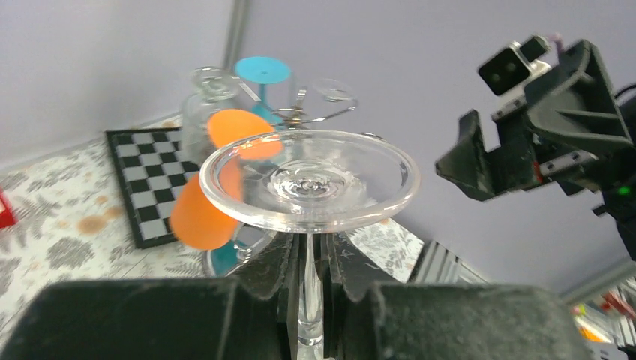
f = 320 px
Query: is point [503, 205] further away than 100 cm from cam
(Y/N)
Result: N.
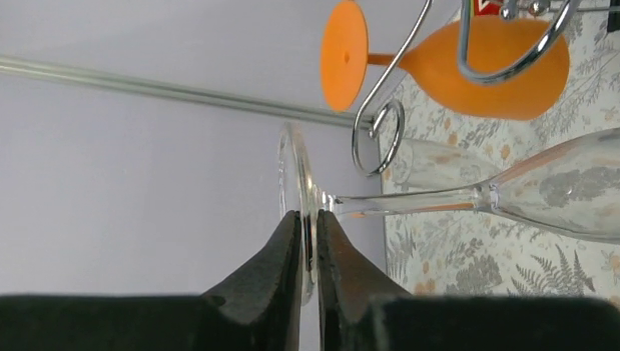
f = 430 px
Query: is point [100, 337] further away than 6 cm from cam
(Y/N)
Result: N.
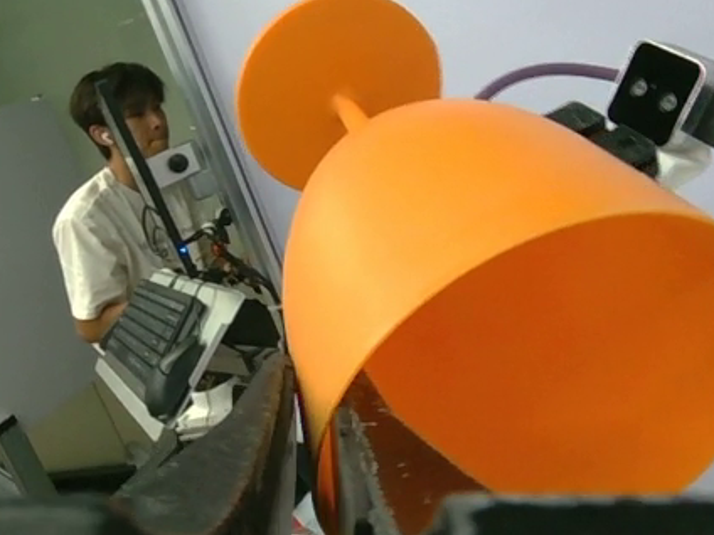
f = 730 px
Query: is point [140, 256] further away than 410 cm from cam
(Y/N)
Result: N.
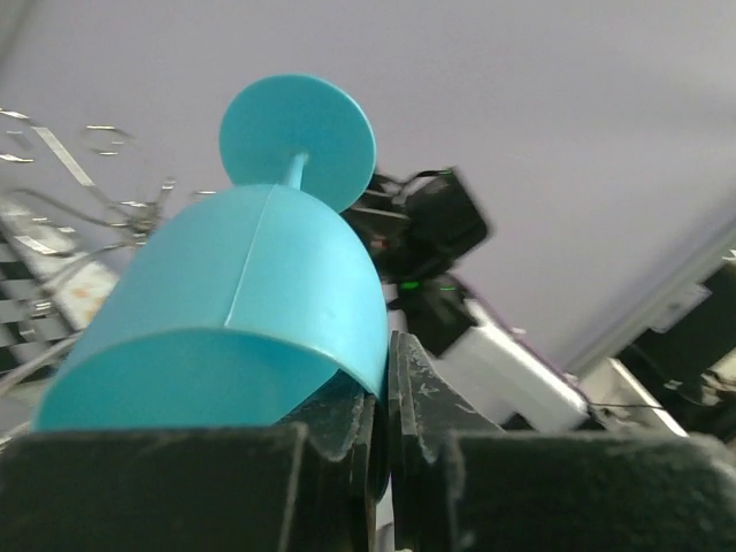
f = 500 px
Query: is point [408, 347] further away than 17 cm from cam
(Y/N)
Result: N.
